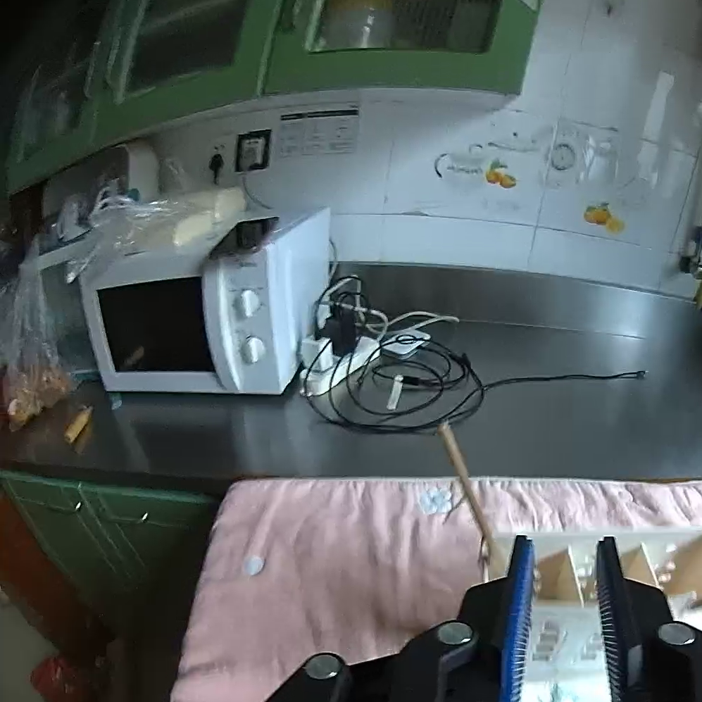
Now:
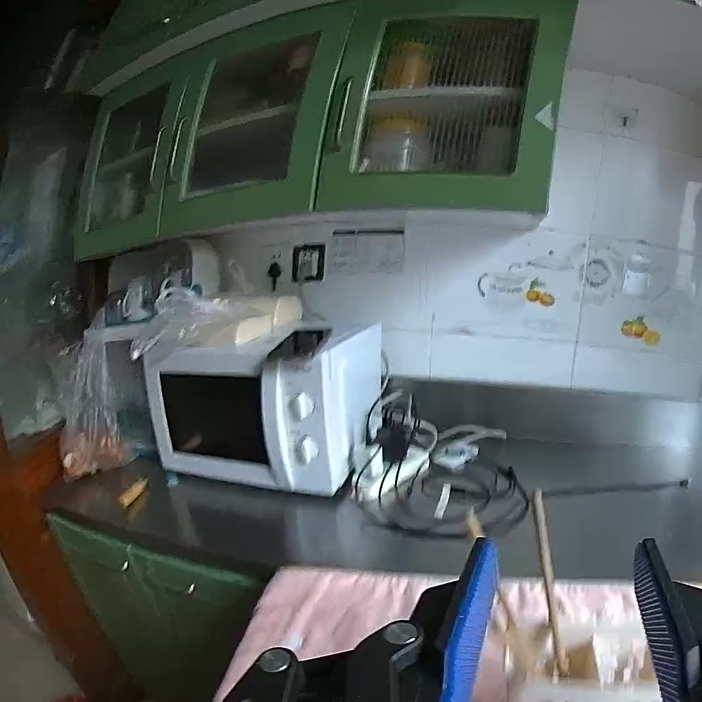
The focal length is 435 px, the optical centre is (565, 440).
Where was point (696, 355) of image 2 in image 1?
[659, 245]
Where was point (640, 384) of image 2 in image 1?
[599, 272]
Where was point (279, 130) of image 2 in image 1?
[228, 15]
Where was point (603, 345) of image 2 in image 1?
[564, 230]
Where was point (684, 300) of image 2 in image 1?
[652, 190]
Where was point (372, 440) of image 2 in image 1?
[320, 332]
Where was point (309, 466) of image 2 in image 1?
[256, 366]
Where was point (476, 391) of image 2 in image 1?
[428, 274]
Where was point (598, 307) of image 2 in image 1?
[562, 191]
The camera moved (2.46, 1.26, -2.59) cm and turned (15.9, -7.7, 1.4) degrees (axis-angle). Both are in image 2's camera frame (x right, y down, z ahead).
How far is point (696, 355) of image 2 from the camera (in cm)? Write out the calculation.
Match in image 1: (659, 245)
Lens distortion: too large to triangulate
Estimated depth ≈ 102.3 cm
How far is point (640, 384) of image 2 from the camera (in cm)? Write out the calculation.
Match in image 1: (599, 272)
Lens distortion: too large to triangulate
Estimated depth ≈ 103.8 cm
